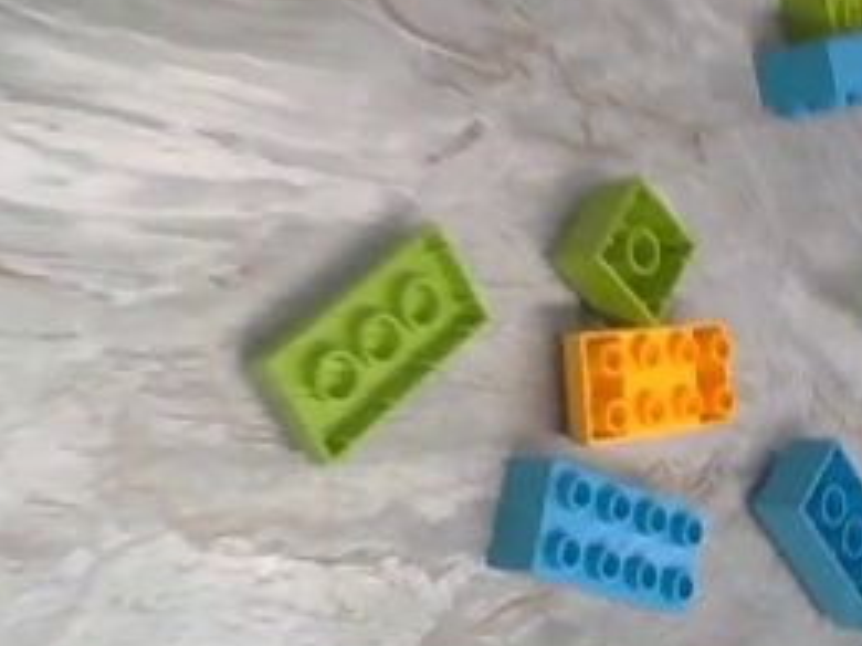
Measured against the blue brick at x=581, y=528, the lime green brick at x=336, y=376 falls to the left in the image.
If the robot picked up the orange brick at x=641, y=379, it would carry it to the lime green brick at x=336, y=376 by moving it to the left in the frame.
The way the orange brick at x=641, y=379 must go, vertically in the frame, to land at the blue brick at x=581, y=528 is down.
